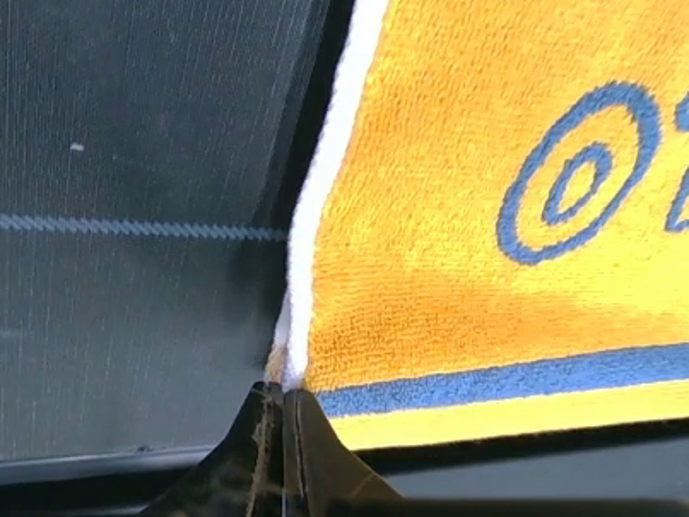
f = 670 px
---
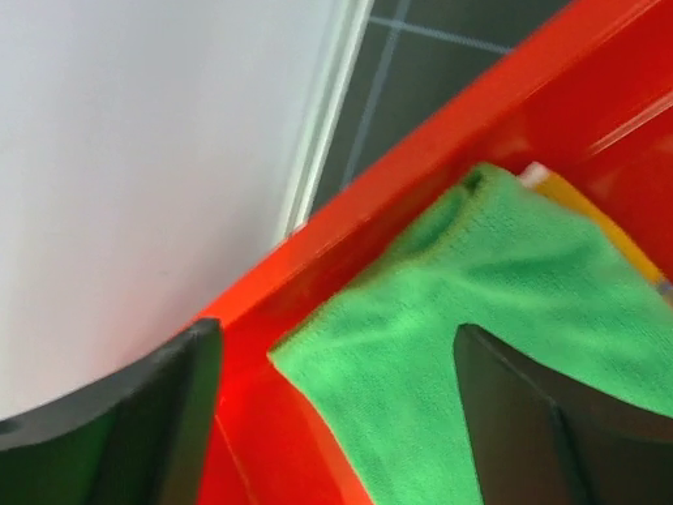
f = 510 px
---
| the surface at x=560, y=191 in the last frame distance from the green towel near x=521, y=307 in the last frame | 0.045 meters |
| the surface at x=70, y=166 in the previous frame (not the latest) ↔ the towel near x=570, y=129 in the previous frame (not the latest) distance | 0.102 meters |
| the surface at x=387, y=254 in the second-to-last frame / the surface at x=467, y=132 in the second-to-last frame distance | 0.030 meters |
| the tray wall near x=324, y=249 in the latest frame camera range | 0.180 meters |
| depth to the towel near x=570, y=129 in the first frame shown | 0.149 meters |
